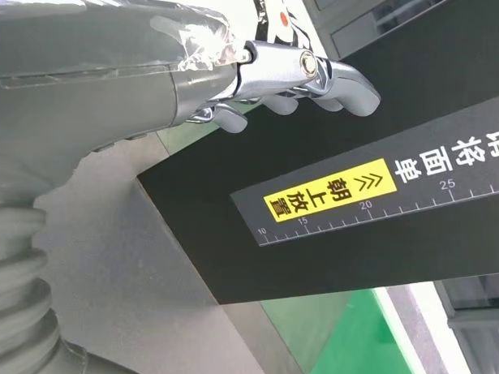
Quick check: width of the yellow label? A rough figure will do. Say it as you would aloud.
Nineteen millimetres
